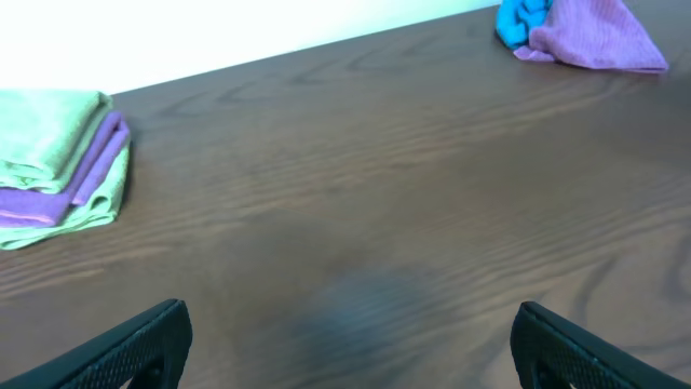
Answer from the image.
the lime-green cloth seen at x=97, y=214 L/R of the fingertips: left
TCP approach offset of the lime-green cloth seen at x=97, y=214: 23.7 cm
